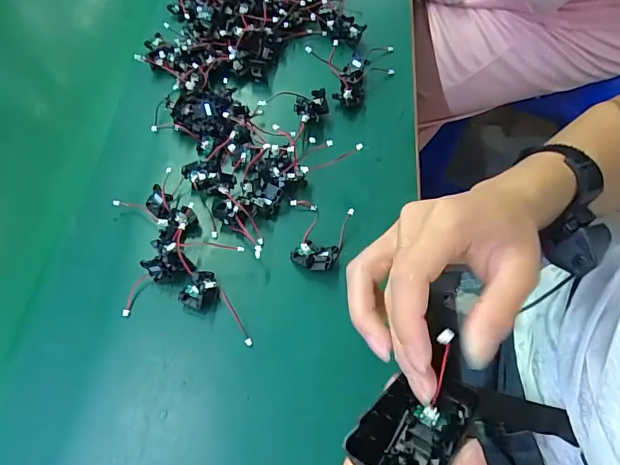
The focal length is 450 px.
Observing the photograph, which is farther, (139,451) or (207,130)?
(207,130)

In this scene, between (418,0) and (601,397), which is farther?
(418,0)

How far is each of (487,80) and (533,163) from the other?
377mm

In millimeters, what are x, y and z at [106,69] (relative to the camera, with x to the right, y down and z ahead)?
(-445, -355, 988)

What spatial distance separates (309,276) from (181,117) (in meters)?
0.196

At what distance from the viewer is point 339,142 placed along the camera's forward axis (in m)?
0.426

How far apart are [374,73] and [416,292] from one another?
1.026 feet

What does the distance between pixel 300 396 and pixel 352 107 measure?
0.272 metres

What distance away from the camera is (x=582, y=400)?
353mm

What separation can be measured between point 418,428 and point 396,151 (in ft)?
0.859

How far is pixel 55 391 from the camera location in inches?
12.79

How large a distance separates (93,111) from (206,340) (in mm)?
787

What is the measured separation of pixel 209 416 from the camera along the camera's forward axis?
31.2 cm

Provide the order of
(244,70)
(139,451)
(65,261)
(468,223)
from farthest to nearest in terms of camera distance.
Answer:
(244,70) > (65,261) > (139,451) > (468,223)

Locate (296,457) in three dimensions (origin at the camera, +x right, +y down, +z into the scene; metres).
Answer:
(-0.009, 0.151, 0.302)

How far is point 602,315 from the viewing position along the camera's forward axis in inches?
14.67

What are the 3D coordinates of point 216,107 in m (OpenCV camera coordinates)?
(-0.084, -0.112, 0.406)

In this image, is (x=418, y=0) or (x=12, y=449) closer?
(x=12, y=449)

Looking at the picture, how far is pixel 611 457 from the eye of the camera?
33.3 cm

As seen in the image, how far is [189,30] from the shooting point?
1.565 feet

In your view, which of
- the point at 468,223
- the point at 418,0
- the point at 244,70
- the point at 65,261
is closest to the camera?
the point at 468,223

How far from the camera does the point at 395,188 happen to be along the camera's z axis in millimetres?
400

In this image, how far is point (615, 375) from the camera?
0.328 metres
